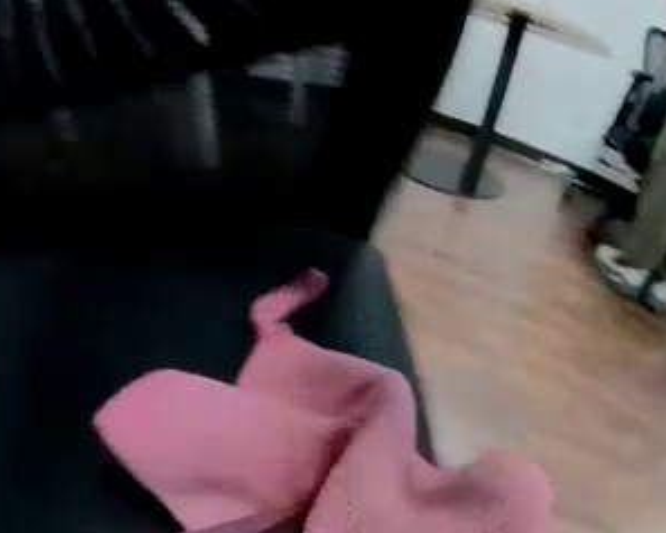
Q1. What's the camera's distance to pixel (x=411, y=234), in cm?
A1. 105.0 cm

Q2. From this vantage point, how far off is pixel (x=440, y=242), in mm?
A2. 1030 mm

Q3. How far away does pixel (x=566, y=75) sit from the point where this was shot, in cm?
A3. 168.4 cm

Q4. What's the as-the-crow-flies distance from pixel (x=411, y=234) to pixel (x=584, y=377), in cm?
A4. 62.9 cm

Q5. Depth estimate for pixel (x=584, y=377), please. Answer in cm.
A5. 66.9 cm

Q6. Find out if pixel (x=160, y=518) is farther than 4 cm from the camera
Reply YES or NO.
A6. YES

